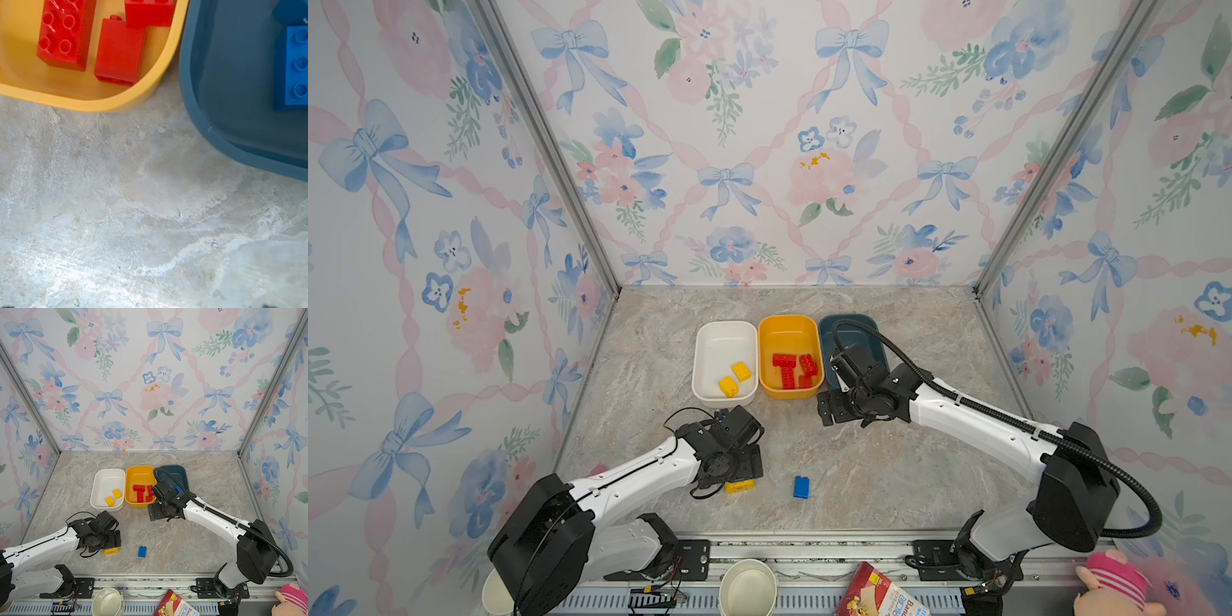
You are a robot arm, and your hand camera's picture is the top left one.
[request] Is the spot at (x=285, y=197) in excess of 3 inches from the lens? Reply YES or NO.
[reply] YES
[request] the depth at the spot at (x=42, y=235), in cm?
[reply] 20.8
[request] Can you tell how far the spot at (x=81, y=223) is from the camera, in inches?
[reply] 8.1
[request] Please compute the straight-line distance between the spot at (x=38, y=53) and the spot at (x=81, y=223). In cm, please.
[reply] 12.5
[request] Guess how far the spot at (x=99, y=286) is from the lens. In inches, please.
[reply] 8.0
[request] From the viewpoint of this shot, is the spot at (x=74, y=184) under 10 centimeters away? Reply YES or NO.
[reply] NO
